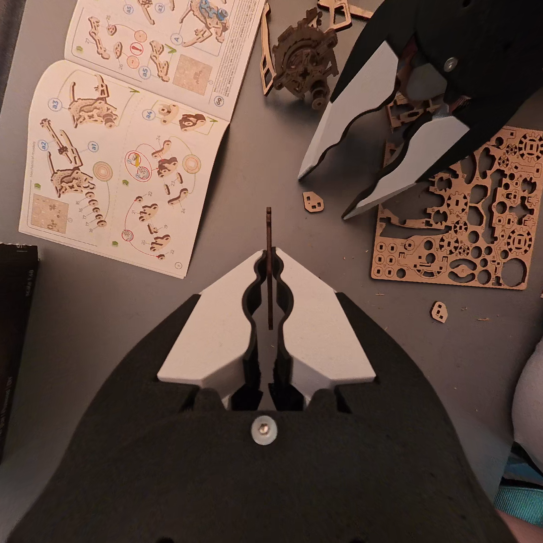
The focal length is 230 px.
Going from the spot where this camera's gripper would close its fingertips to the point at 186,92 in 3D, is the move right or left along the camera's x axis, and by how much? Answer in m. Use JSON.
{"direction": "left", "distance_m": 0.074}

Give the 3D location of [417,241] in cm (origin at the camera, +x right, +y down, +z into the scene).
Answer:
(14.7, -3.0, 23.0)

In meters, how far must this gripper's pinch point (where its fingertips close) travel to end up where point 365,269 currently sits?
0.12

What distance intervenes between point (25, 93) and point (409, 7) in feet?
0.93

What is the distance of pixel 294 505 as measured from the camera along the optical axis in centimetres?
4.0

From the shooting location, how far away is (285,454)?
46 mm

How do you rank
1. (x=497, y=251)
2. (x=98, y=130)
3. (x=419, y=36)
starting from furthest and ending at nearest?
(x=497, y=251), (x=98, y=130), (x=419, y=36)

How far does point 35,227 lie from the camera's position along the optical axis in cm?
19.3

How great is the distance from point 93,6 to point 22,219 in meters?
0.19

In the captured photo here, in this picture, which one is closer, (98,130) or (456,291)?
(98,130)

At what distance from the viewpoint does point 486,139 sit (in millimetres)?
143

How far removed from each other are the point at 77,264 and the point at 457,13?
30.5cm

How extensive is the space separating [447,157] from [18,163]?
1.094 feet

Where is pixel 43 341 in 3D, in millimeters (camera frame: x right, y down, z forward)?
(-202, 62, 202)

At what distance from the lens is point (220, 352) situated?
0.235 ft

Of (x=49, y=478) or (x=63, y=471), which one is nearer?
(x=63, y=471)

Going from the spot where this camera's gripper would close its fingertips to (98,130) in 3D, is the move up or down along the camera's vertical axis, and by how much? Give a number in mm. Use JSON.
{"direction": "up", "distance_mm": 98}

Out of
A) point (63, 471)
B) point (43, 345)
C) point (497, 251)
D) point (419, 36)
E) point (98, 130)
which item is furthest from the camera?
point (497, 251)

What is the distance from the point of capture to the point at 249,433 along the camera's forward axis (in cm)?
5.0

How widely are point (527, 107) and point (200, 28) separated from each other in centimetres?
33.3

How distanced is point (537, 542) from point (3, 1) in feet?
2.14

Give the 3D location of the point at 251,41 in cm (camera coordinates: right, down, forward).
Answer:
(-1.8, -20.4, 20.1)

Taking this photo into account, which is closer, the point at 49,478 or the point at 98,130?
the point at 98,130

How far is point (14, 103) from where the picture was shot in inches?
7.37

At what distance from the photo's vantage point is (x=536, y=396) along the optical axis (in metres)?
0.23

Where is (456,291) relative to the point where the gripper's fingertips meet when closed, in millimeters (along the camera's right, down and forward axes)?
(198, 36, 91)

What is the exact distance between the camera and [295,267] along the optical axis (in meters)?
0.11
